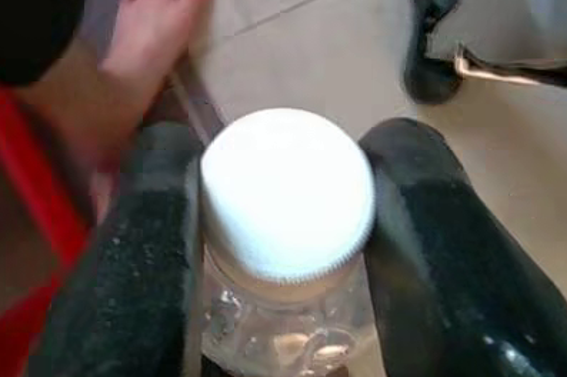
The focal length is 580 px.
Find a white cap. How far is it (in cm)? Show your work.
Pixel: (286, 177)
Edge pixels: (287, 109), (287, 282)
Size in pixels = 282 − 109 = 173 px
Real size ≈ 2.7 cm
Distance from the camera = focal length × real size / size in pixels = 580 × 2.7 / 173 = 9.1 cm
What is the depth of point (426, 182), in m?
0.073
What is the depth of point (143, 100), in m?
0.599
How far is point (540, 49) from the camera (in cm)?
26.3
